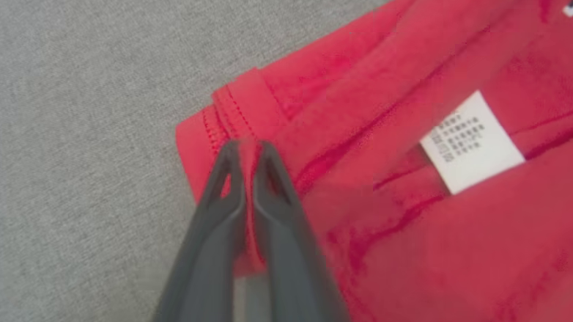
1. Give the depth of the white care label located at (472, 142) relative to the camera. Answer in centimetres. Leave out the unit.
11.8
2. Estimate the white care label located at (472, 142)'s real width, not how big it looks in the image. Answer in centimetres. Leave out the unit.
2.7
